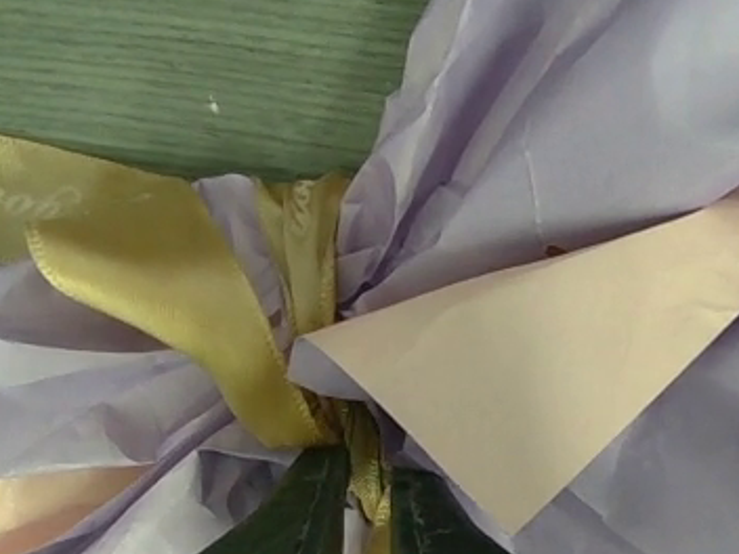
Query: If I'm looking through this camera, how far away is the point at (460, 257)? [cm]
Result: 13 centimeters
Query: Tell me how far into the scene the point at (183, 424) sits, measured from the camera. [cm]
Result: 14 centimeters
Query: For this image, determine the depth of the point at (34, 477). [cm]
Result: 14 centimeters
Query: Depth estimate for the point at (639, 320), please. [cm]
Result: 12 centimeters
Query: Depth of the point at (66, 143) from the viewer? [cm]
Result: 18 centimeters
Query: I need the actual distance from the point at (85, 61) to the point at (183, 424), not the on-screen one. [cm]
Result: 8 centimeters
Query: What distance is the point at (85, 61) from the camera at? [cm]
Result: 18 centimeters
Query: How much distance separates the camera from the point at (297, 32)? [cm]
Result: 18 centimeters
